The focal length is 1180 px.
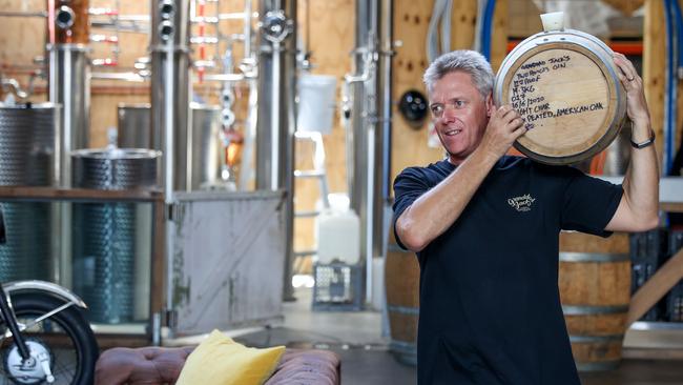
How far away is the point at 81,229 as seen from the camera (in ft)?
23.8

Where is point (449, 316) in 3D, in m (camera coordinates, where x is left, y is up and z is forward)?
(-0.25, -0.28, 2.70)

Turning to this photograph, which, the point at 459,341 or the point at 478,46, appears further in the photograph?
the point at 478,46

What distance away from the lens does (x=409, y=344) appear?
267 inches

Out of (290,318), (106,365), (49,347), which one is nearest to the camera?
(106,365)

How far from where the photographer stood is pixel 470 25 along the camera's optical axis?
9156 mm

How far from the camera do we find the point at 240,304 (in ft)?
25.4

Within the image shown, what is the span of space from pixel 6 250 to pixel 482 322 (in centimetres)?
507

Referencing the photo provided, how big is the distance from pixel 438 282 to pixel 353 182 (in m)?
6.94

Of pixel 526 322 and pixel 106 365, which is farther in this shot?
pixel 106 365

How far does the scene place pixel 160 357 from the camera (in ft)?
13.8

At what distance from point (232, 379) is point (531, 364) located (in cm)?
137

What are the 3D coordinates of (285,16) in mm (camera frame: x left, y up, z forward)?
(430, 1345, 9016)

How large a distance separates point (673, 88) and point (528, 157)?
693 centimetres

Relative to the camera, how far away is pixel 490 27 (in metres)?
8.38

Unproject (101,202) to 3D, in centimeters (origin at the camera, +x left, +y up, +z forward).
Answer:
(147, -6, 720)

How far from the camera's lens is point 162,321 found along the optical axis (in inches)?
289

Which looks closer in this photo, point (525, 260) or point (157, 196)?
point (525, 260)

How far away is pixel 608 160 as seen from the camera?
10.2m

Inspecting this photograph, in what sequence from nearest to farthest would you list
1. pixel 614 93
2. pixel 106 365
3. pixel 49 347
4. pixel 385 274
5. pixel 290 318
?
1. pixel 614 93
2. pixel 106 365
3. pixel 49 347
4. pixel 385 274
5. pixel 290 318

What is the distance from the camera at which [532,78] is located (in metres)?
2.66

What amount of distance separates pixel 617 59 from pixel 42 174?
18.4 ft

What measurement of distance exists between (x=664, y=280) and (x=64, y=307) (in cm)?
367
